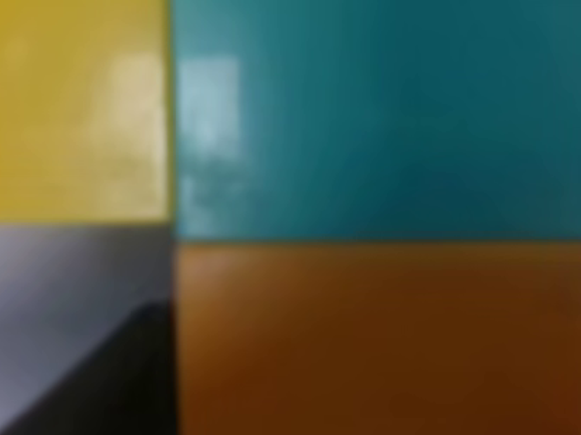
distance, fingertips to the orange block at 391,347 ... 1.0 in
